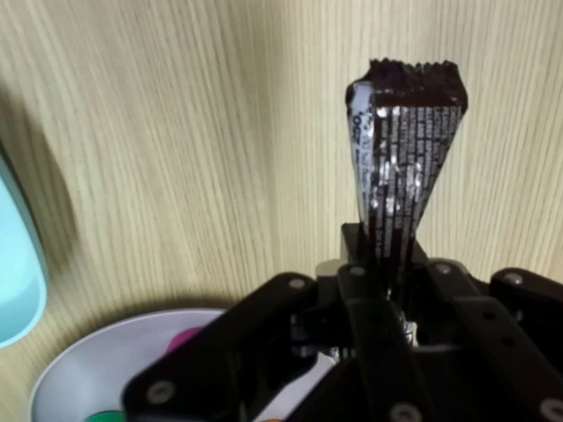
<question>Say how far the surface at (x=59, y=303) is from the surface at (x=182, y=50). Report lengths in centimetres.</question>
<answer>20.6 centimeters</answer>
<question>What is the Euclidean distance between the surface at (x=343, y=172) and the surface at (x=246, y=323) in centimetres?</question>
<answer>19.1 centimeters</answer>
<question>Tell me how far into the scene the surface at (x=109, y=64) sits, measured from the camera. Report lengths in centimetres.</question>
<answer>23.7 centimeters</answer>
